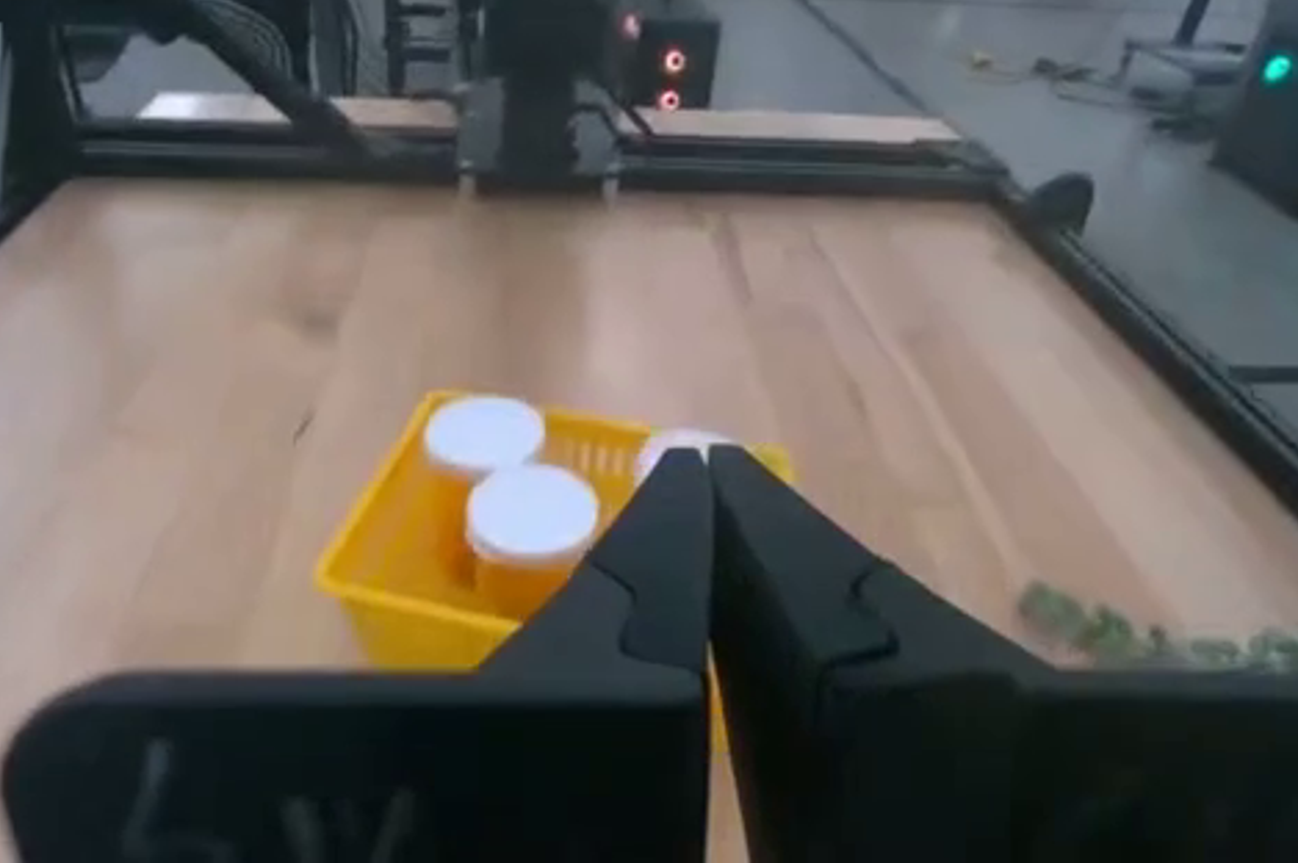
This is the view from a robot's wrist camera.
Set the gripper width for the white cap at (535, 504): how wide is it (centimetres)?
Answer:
4.3 cm
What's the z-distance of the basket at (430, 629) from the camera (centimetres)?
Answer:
29.2 cm
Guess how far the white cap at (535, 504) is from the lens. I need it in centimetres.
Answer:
31.5 cm
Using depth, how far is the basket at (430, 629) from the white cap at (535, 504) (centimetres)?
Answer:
5.4 cm
